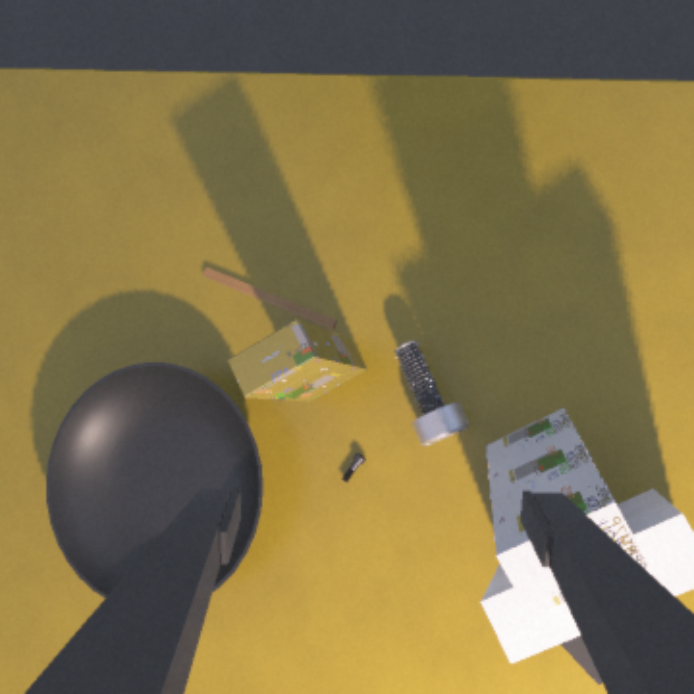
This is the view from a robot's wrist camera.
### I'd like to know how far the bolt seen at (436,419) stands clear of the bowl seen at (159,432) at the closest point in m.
0.12 m

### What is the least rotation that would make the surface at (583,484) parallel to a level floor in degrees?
74°

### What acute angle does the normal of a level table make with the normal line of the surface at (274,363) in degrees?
1°

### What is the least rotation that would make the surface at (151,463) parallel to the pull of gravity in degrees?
90°

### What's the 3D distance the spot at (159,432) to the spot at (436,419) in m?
0.24 m

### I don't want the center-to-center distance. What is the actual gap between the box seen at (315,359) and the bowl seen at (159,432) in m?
0.04 m

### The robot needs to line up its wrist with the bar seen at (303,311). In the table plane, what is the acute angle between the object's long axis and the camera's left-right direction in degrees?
23°

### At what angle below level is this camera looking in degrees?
72°

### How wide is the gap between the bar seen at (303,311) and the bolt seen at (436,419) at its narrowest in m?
0.06 m

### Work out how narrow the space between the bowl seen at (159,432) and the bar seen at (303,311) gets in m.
0.08 m

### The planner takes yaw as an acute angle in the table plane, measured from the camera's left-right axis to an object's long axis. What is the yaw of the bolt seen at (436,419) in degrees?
66°

